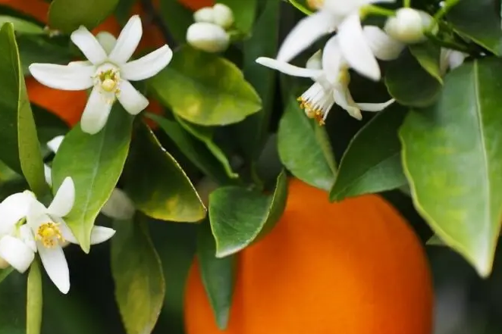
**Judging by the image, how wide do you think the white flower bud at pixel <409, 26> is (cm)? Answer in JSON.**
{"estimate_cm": 1}

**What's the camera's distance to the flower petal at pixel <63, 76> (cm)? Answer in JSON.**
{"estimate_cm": 34}

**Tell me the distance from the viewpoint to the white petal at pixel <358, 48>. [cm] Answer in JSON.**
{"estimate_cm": 30}

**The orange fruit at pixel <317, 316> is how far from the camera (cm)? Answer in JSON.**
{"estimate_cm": 36}

